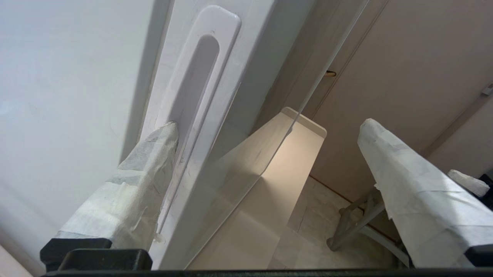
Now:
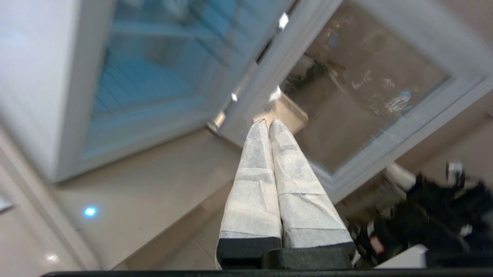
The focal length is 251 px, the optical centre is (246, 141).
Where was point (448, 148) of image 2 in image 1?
[456, 134]
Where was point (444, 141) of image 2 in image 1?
[451, 127]
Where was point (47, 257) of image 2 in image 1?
out of view
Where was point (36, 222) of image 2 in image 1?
out of view
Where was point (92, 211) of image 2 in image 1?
out of view
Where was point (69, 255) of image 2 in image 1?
out of view
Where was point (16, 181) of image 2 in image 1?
out of view
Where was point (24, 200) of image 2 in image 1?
out of view
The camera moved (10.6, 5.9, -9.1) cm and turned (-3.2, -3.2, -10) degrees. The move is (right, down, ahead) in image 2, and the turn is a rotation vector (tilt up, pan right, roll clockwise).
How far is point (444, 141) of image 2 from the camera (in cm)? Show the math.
In image 1: (451, 127)
Lens distortion: small
With the camera's turn undone = (451, 127) rotated by (3.2, 3.2, 10) degrees = (476, 151)
Disparity in x = 476 − 444 = 32 px
Pixels from centre = 476 − 246 = 230 px
Depth = (focal length × move right − pixels from centre × move ahead) / disparity = (251 × 10.6 − 230 × (-9.1)) / 32 = (2660.6 − (-2093)) / 32 = 4753.6 / 32 = 148.6 cm
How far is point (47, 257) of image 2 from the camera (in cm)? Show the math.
In image 1: out of view, so can't triangulate
Depth by eye ≈ 28.1 cm
